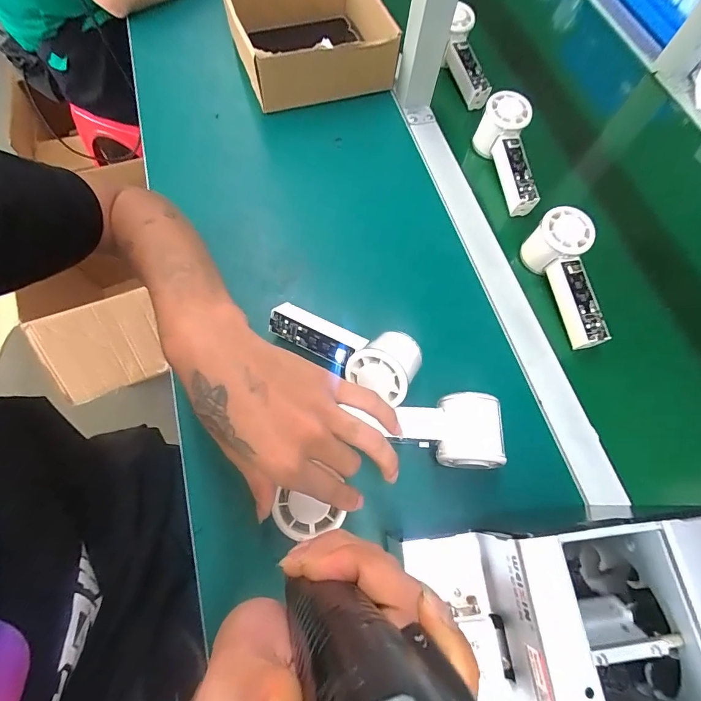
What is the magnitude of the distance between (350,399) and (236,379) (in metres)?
0.078

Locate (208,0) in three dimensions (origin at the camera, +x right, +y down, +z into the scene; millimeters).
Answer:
(-218, -536, 589)

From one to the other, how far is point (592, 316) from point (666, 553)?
25.1cm

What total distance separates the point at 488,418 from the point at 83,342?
79.9 cm

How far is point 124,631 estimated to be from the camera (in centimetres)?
36.5

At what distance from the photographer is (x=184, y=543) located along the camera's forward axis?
424 mm

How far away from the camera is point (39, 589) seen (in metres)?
0.293

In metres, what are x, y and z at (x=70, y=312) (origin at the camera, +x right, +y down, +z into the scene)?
(-0.553, -0.076, 0.758)

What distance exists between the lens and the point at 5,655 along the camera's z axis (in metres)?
0.263

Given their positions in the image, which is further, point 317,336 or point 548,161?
point 548,161

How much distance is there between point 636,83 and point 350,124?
20.99 inches

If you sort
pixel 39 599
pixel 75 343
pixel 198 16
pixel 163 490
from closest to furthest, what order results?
1. pixel 39 599
2. pixel 163 490
3. pixel 198 16
4. pixel 75 343

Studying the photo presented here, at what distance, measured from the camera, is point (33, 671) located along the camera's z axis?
0.900 ft

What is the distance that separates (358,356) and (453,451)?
114mm

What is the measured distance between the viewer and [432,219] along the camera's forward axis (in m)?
0.478

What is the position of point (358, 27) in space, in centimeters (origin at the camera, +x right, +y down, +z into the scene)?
(1.2, -50.8, 60.3)

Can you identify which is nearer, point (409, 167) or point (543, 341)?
point (543, 341)

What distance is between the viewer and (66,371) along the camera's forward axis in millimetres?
773

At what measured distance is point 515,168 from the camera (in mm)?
474

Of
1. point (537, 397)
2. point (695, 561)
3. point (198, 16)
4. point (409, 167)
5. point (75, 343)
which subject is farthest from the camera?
point (75, 343)

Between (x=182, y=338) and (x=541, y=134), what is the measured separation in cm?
66.7

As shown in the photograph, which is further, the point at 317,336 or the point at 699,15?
the point at 699,15

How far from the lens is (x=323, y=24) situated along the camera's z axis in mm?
600
